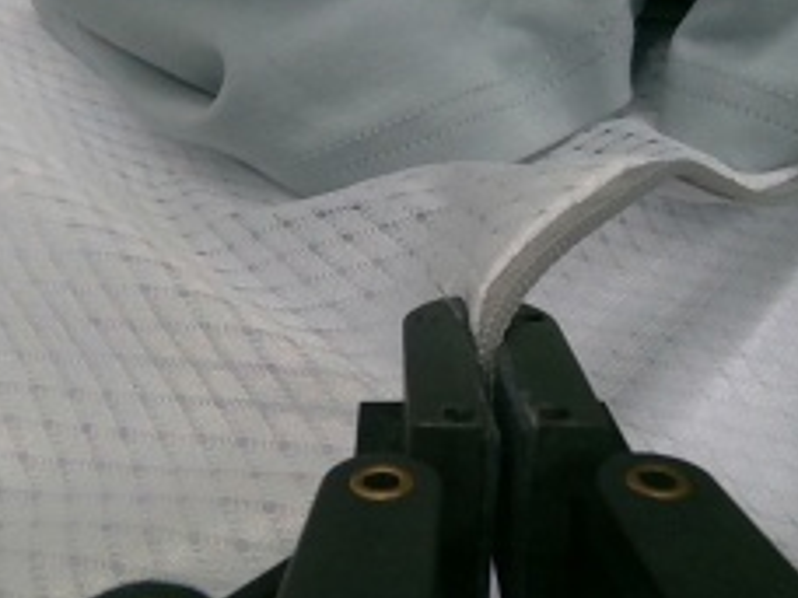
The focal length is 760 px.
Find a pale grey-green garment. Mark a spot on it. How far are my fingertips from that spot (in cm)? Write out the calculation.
Where the fingertips would meet: pixel (457, 369), depth ~ 11.4 cm
Pale grey-green garment: pixel (351, 40), depth ~ 15.6 cm
Forward = object depth - fingertip depth = 15.6 - 11.4 = 4.2 cm
Right of the fingertips ~ -1.8 cm
Down from the fingertips ~ -6.5 cm
Straight-line distance = sqrt(forward**2 + right**2 + down**2) = sqrt(4.2**2 + (-1.8)**2 + (-6.5)**2) = 7.9 cm
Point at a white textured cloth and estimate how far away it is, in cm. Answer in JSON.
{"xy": [22, 344], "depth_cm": 15.6}
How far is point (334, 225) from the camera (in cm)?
17.1
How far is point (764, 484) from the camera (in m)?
0.142
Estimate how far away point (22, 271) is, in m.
0.166
